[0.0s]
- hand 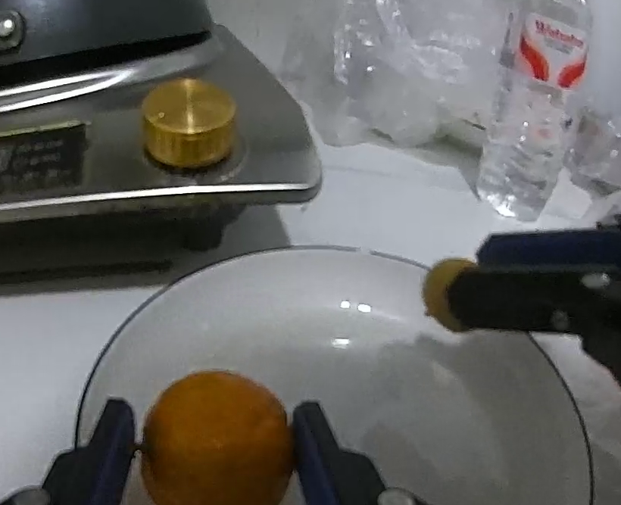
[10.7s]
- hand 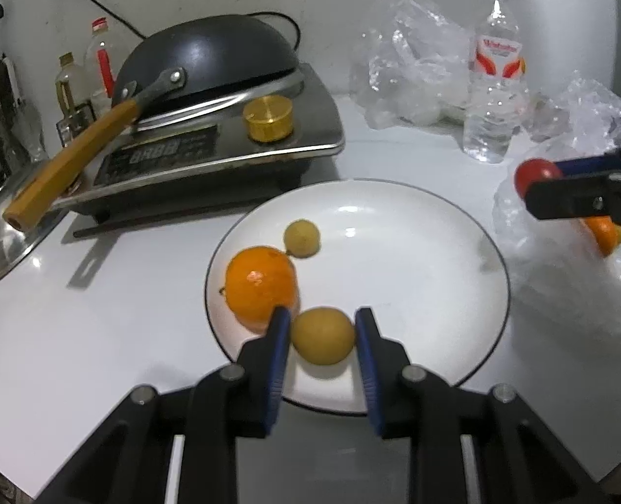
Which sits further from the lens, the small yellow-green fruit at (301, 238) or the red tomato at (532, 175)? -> small yellow-green fruit
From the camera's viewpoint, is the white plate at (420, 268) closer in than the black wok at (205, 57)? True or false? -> True.
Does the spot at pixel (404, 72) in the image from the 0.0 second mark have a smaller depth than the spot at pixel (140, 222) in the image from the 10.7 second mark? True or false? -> False.
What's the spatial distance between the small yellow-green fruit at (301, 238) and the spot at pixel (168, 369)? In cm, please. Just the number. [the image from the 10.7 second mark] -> 12.2
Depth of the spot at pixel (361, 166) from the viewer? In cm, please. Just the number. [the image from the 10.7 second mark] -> 31.4
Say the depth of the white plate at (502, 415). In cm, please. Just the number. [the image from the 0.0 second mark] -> 17.0
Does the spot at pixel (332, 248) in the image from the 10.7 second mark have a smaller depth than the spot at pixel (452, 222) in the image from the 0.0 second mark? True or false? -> True.
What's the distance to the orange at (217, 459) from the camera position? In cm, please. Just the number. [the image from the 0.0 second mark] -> 9.5
